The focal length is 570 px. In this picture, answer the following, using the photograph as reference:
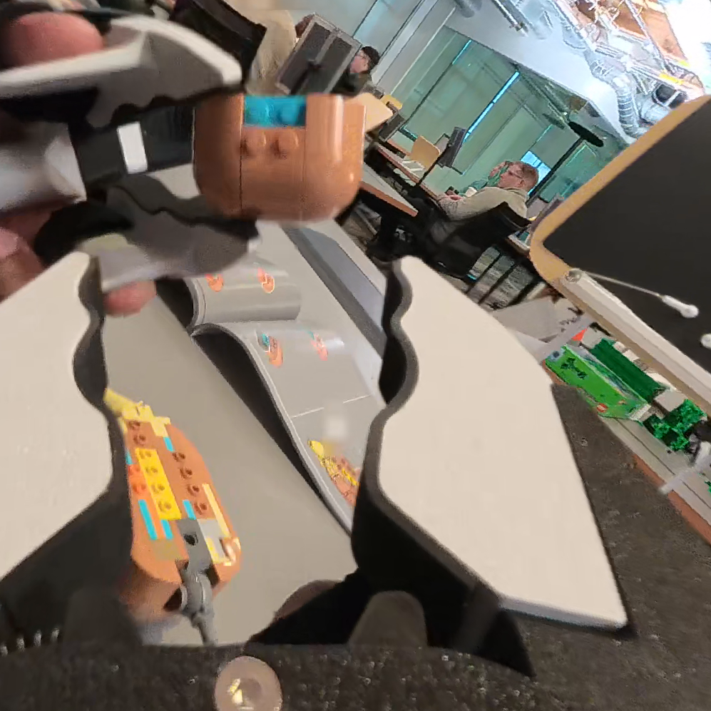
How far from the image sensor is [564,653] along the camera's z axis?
0.217ft

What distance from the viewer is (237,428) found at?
32.8 centimetres

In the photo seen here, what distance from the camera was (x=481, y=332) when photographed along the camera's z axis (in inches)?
4.28

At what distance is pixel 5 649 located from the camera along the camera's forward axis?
62mm

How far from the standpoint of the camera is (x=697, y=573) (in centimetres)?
7.7

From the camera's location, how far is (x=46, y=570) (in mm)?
62

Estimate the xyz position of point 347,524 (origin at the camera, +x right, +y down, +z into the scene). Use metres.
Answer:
(-0.010, 0.089, 0.327)

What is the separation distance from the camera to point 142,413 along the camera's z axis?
23.4cm

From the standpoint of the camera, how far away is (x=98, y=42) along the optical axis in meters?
0.149

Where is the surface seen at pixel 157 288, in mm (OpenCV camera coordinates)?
(-142, -48, 380)

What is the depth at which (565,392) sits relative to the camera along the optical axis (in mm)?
99

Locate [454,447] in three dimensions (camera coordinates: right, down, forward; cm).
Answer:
(1.2, 1.2, 8.5)
